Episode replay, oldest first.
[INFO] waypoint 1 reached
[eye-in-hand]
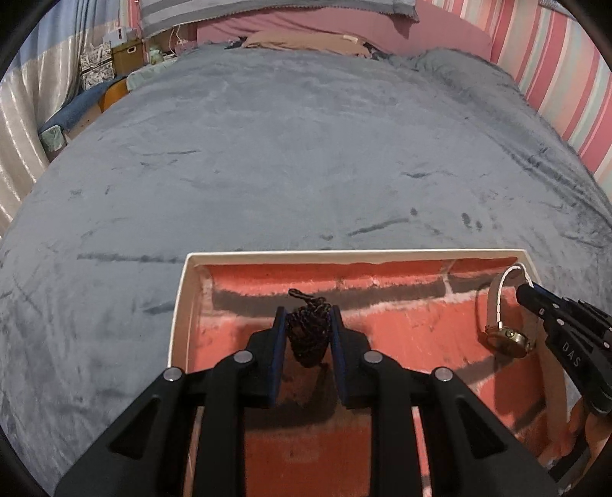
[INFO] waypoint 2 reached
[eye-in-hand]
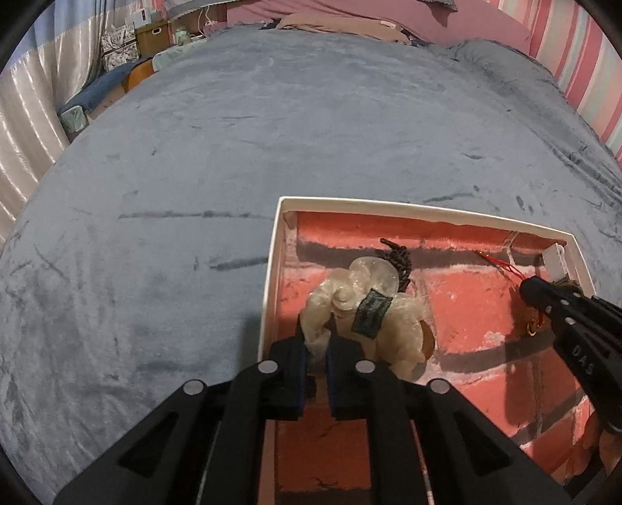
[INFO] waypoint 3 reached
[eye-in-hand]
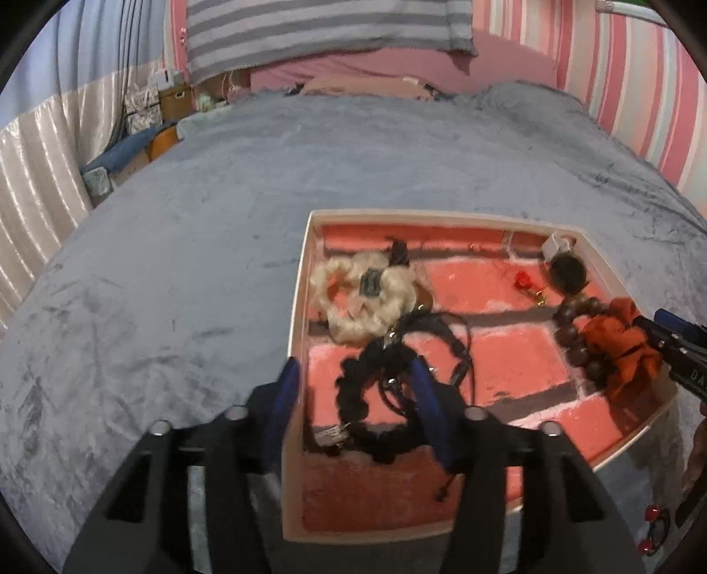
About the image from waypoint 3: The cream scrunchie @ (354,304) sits 18.0 cm from the camera.
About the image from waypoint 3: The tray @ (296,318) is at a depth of 15.5 cm.
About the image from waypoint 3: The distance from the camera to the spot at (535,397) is 14.8 cm.
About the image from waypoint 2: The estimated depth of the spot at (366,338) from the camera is 11.6 cm.
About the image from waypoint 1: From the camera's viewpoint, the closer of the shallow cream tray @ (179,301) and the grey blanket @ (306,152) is the shallow cream tray.
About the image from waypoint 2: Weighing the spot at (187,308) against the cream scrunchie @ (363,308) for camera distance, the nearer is the cream scrunchie @ (363,308).
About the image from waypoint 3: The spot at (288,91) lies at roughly 114.8 cm from the camera.
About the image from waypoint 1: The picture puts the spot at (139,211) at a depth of 20.0 cm.
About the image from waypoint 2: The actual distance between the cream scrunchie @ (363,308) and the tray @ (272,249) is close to 5.5 cm.
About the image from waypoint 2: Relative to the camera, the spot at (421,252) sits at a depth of 16.9 cm.
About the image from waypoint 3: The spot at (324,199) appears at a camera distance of 31.9 cm.
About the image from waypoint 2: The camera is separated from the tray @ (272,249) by 12.5 cm.
